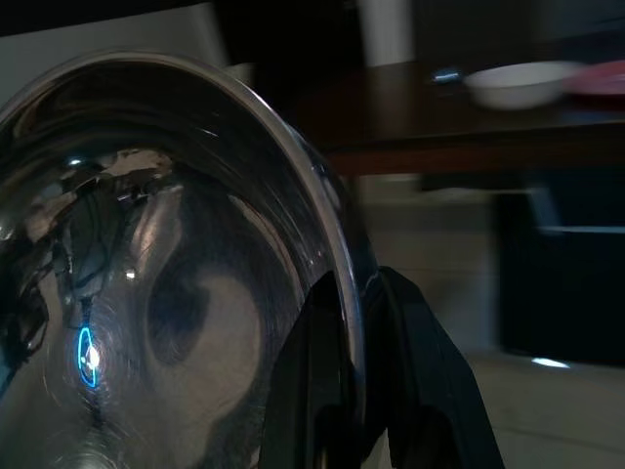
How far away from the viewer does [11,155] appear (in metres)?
0.137

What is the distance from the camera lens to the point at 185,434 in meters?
0.125

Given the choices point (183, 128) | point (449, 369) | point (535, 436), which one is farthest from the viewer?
point (535, 436)

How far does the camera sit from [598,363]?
2.975 ft

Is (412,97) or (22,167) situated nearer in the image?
(22,167)

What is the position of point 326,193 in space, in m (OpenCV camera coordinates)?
(0.003, -0.007, 0.076)

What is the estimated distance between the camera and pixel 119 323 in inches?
5.62

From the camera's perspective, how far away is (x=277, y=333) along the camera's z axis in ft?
0.383

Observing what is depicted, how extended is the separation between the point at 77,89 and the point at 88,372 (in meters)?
0.100

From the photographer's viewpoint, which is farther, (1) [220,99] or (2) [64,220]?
(2) [64,220]

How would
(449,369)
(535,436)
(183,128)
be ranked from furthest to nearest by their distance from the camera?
(535,436), (183,128), (449,369)

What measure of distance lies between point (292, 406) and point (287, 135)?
0.049 metres

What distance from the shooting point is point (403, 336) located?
0.072 meters

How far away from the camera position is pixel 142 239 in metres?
0.141

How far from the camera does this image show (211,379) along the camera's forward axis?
0.124 metres

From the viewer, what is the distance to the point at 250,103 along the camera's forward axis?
0.261ft

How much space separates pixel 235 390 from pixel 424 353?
73 millimetres

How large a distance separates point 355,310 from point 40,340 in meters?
0.141

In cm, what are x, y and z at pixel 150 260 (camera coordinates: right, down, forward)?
(-5.8, 1.1, 14.0)

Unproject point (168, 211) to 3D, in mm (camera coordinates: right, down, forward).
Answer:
(-50, -6, 137)

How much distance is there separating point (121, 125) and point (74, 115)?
1.4 cm

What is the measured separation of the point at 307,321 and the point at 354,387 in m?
0.014

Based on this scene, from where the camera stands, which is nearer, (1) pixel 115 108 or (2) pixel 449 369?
(2) pixel 449 369
